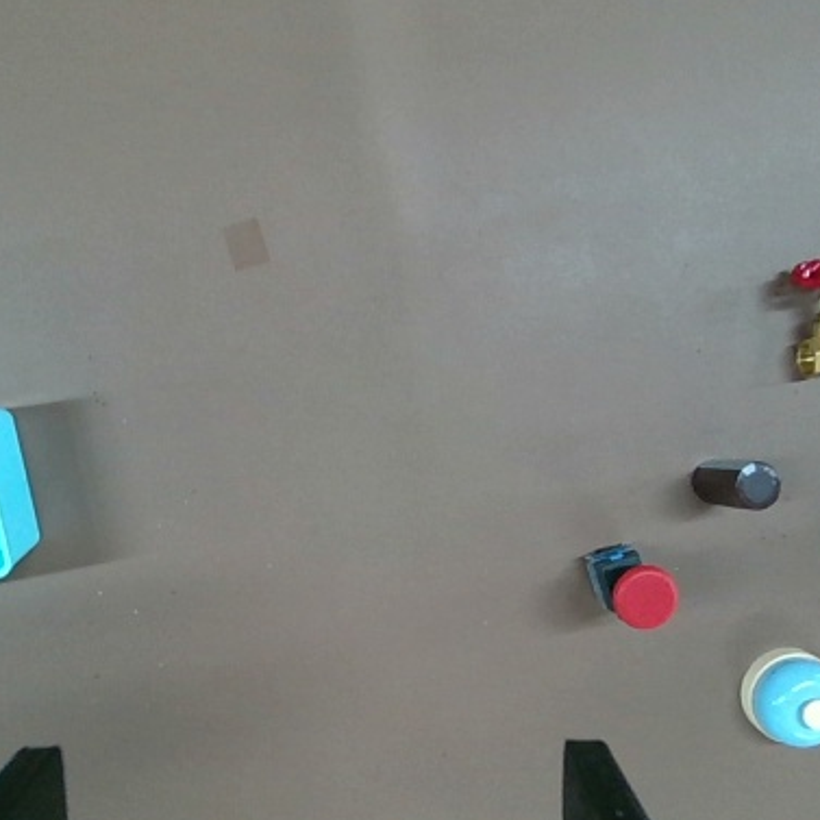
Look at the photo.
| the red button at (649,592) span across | 38 millimeters |
